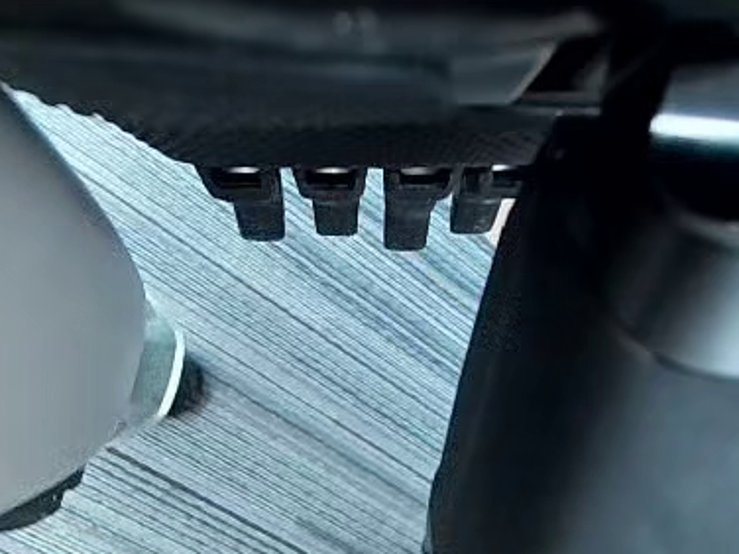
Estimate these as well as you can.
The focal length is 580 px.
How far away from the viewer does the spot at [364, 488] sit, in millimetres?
527mm
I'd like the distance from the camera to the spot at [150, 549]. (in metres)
0.449m
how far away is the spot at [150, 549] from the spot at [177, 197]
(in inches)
11.6in
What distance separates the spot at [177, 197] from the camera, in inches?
20.0in
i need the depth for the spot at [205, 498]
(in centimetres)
47.3cm
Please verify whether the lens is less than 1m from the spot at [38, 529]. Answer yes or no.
yes
